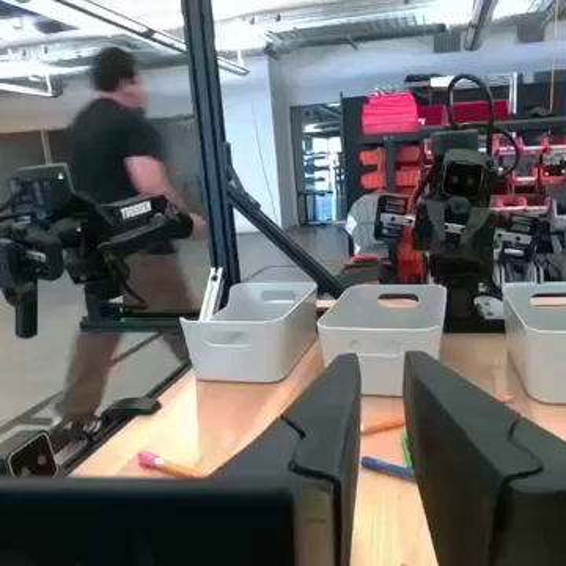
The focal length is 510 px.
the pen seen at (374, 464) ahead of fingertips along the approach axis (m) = 0.257
